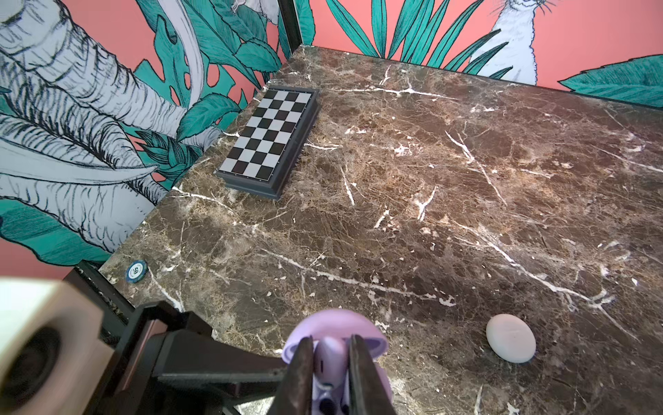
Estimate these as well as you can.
Width-wise, the checkered board @ <259, 163> comes in at 13.2 centimetres.
Judging by eye, the checkered board @ <259, 163> is 44.0 centimetres from the camera.
